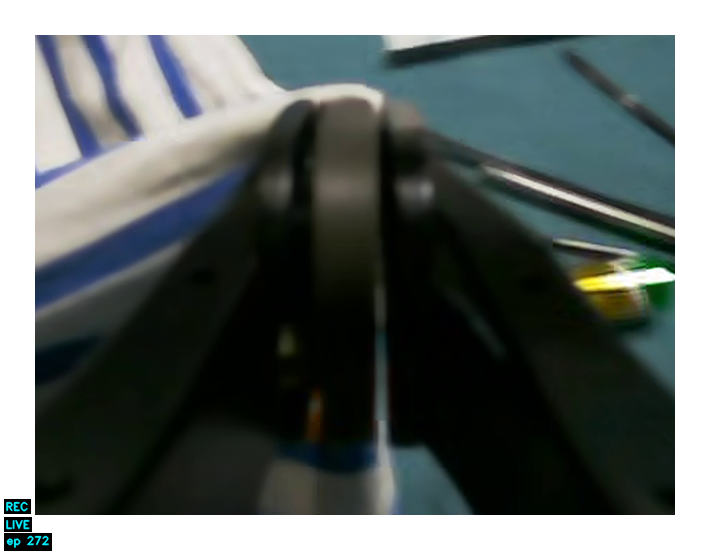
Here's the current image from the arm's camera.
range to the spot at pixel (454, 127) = 8 inches.
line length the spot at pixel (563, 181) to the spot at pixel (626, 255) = 1 inch.
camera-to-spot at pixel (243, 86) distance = 8 inches.
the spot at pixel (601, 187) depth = 8 inches.
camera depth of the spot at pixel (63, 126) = 8 inches.
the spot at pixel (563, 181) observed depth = 8 inches.
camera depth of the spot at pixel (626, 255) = 8 inches.
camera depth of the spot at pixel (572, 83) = 8 inches.
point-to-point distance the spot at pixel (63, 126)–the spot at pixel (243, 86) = 2 inches.
